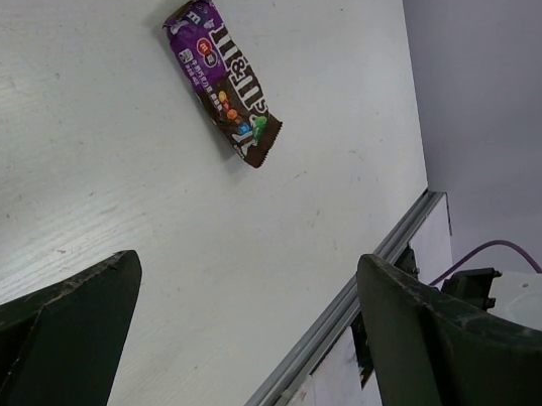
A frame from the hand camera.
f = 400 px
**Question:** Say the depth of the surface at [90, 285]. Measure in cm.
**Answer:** ~11 centimetres

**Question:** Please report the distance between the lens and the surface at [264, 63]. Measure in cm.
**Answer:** ~35 centimetres

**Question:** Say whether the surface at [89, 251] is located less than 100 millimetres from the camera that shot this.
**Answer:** no

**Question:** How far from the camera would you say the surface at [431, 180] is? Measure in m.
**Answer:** ~0.74 metres

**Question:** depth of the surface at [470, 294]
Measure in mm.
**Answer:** ~453 millimetres

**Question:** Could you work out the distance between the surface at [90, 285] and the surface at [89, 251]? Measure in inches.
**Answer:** ~5 inches

